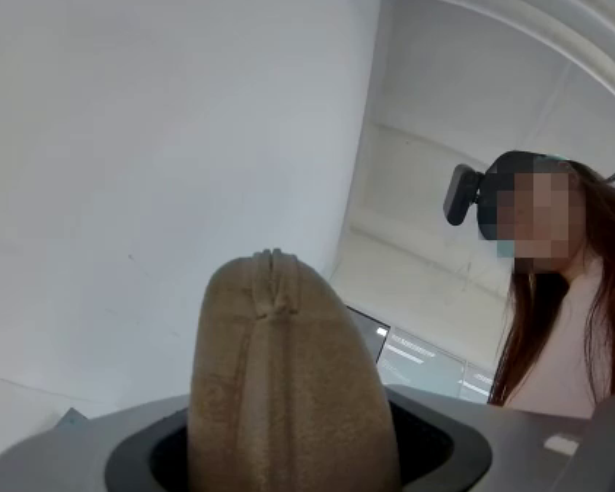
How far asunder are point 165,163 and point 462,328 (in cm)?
302.7

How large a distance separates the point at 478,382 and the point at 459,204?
10.275 feet

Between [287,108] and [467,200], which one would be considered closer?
[467,200]

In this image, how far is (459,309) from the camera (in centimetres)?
218.6

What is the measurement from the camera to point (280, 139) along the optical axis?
2.260 feet

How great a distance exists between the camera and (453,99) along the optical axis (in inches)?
57.76

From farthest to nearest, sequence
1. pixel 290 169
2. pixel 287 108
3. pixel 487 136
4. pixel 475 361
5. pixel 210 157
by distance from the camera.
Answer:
pixel 475 361, pixel 487 136, pixel 290 169, pixel 287 108, pixel 210 157

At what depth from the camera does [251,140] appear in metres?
0.578

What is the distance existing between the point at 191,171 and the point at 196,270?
251 millimetres

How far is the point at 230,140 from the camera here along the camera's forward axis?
1.675ft

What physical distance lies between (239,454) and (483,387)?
3436 mm

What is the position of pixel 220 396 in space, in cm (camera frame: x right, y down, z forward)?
(-3.2, 5.5, 6.6)

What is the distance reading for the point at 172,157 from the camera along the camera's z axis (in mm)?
383

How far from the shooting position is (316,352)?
74 millimetres

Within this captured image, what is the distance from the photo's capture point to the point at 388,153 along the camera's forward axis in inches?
74.60

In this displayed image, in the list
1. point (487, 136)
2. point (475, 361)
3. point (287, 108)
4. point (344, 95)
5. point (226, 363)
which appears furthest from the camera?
point (475, 361)

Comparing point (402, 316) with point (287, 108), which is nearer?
point (287, 108)

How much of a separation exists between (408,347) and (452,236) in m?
1.384

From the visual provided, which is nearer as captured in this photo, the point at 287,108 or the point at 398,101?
the point at 287,108

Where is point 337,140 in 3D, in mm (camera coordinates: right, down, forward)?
(154, -554, 1116)

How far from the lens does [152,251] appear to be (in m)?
0.398

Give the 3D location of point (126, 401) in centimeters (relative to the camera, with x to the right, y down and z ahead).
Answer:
(-46.4, 37.3, 37.1)

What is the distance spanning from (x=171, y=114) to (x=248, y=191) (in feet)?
1.055
